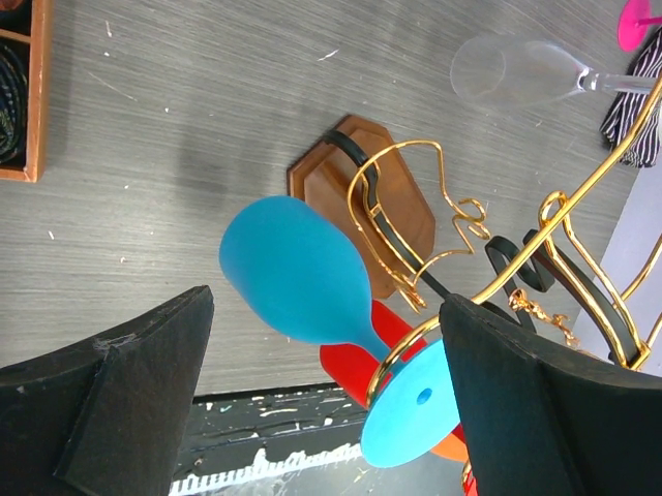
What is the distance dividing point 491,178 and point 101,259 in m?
0.478

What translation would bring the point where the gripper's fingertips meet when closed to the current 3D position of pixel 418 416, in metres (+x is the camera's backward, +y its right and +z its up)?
(-0.031, 0.041, -0.058)

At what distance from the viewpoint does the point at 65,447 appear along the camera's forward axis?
0.220 feet

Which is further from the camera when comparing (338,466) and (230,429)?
(338,466)

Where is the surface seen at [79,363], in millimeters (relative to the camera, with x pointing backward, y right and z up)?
(-77, -48, -22)

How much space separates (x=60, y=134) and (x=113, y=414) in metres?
0.304

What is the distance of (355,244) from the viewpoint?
0.456 meters

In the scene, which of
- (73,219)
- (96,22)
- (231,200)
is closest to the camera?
(96,22)

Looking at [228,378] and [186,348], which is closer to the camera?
[186,348]

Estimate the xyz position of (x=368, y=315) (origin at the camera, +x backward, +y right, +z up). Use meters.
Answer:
(-0.226, 0.021, -0.037)

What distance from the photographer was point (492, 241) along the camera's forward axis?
0.272 meters

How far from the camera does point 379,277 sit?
0.489m

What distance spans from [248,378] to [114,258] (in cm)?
20.5

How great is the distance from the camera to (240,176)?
1.263 feet

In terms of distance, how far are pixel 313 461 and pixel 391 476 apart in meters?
0.183

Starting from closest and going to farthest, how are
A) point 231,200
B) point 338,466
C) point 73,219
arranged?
1. point 73,219
2. point 231,200
3. point 338,466

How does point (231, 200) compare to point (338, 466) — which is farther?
point (338, 466)

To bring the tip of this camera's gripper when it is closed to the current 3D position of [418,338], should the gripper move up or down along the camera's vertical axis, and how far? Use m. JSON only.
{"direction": "down", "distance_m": 0.020}

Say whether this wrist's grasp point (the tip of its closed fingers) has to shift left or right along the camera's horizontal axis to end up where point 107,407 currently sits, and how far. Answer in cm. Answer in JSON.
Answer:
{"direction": "left", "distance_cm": 4.2}

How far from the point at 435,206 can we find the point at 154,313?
0.452 metres

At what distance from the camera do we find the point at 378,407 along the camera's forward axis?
159mm

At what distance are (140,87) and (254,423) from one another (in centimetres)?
38.7

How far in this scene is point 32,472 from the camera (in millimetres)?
63

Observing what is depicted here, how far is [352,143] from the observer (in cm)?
34.0

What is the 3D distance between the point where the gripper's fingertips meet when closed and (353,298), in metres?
0.078

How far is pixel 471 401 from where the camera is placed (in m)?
0.118

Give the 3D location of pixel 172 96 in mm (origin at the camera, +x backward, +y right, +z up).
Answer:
(-335, -132, 128)
